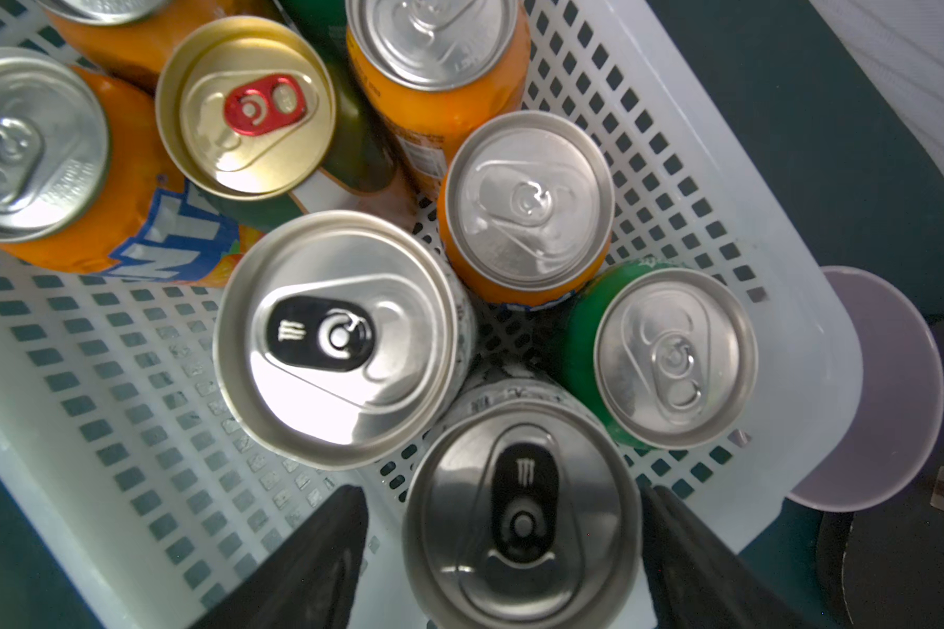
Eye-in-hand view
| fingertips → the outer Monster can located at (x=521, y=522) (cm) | 1.7 |
